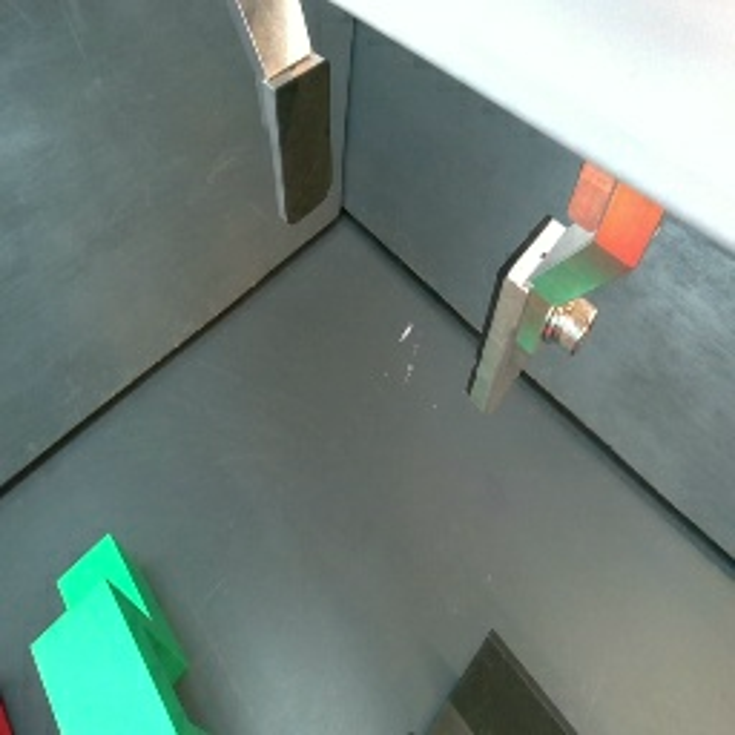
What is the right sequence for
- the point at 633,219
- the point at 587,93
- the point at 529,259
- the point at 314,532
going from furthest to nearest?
the point at 314,532 → the point at 529,259 → the point at 633,219 → the point at 587,93

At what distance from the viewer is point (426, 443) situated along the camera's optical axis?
0.327 m

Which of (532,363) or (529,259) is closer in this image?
(529,259)

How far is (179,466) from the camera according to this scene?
31.8cm

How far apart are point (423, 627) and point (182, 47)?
13.92 inches

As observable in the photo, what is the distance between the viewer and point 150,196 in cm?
34.0

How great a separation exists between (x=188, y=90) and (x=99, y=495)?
234 mm

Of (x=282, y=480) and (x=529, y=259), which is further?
(x=282, y=480)

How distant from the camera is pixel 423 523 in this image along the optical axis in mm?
299

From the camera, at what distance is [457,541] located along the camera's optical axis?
0.294 m

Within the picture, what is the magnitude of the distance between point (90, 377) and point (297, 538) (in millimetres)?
177

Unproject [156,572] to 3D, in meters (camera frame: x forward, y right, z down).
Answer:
(0.284, -0.128, 0.096)

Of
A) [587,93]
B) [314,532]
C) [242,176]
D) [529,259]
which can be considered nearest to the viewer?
[587,93]

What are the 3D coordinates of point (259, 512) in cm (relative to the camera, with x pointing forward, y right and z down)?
(30.3, -6.7, 7.2)

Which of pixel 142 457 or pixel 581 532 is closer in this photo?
pixel 581 532

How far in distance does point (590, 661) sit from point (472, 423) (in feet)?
0.438

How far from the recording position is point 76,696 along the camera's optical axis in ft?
0.536

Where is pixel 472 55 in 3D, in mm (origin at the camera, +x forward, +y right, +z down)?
(72, 18, -38)

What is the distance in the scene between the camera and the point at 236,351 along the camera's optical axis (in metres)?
0.365

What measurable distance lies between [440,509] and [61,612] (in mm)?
242

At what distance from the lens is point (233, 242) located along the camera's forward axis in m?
0.376

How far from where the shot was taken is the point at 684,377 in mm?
279

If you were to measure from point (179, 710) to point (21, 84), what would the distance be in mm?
307
